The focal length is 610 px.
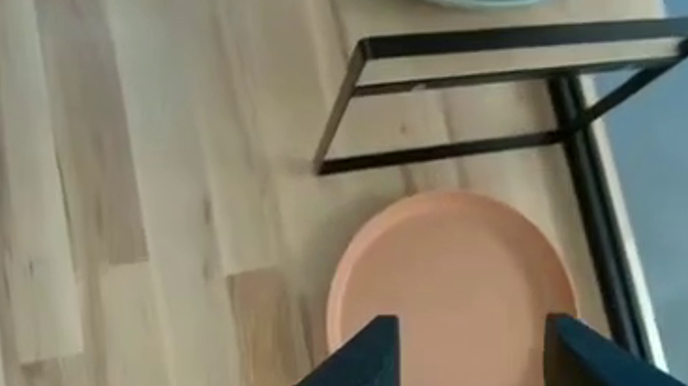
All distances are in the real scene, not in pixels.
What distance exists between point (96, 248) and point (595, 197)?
35.8cm

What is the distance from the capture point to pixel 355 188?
442 mm

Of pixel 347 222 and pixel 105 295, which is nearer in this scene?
pixel 105 295

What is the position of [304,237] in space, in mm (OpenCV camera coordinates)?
(-26, 31, 427)

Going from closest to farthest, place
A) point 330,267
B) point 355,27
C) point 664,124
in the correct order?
point 355,27 → point 330,267 → point 664,124

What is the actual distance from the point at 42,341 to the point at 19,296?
0.100 feet

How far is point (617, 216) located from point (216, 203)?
30.2 centimetres

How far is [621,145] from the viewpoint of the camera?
4.863 ft

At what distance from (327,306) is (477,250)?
0.12 metres

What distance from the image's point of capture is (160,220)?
1.356 feet

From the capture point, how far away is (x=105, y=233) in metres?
0.41

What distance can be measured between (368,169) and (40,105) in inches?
8.50

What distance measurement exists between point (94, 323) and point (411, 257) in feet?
0.69

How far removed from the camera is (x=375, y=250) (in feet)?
1.42

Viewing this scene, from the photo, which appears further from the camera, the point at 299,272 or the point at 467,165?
the point at 467,165

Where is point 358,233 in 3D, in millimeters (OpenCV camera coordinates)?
(12, 28, 422)

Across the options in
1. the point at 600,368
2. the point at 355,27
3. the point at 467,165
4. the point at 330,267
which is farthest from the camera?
the point at 467,165

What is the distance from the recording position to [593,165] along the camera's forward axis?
464 mm

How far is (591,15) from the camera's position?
31.1cm

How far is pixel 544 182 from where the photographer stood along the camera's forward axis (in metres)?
0.47

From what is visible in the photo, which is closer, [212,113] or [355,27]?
[355,27]

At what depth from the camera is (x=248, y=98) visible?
445 mm

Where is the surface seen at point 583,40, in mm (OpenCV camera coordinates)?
(118, -75, 291)
